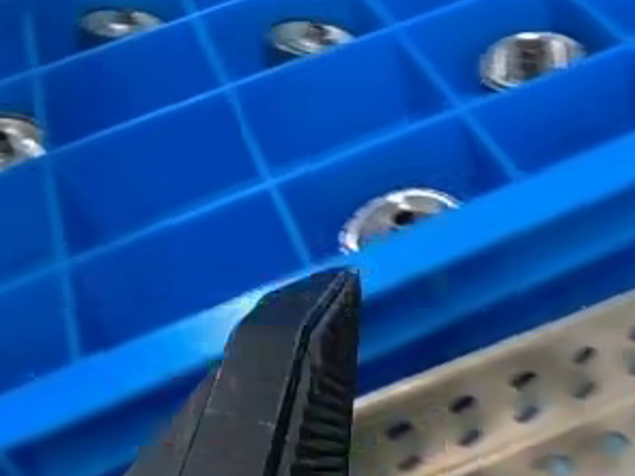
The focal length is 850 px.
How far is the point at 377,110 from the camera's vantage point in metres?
0.274

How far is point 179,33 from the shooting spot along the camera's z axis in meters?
0.296

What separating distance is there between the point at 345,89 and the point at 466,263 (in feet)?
0.366

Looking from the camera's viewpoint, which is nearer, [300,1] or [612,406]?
[612,406]

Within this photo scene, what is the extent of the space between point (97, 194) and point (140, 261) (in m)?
0.051

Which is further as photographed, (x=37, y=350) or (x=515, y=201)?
(x=37, y=350)

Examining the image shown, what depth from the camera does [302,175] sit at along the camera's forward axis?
221 mm

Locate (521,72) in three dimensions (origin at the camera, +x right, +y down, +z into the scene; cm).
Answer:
(6.2, -5.0, 24.8)

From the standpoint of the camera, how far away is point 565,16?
26.1cm

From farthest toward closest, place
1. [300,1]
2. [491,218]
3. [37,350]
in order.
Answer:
[300,1], [37,350], [491,218]

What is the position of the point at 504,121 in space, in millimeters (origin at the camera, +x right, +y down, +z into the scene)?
(52, -32, 230)

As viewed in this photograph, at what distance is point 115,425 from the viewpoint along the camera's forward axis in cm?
16.8

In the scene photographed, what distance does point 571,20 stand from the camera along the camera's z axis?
0.259 metres

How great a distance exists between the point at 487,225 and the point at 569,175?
0.022m

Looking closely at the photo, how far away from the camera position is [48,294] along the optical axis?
217 millimetres

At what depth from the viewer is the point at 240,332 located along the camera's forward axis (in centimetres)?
8.2

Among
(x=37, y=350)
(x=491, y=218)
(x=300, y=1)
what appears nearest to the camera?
(x=491, y=218)

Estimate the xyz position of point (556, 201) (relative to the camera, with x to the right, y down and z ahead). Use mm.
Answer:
(49, -8, 170)

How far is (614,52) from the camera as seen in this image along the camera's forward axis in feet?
0.747

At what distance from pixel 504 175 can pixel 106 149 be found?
0.119m

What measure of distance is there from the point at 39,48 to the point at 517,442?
239 mm
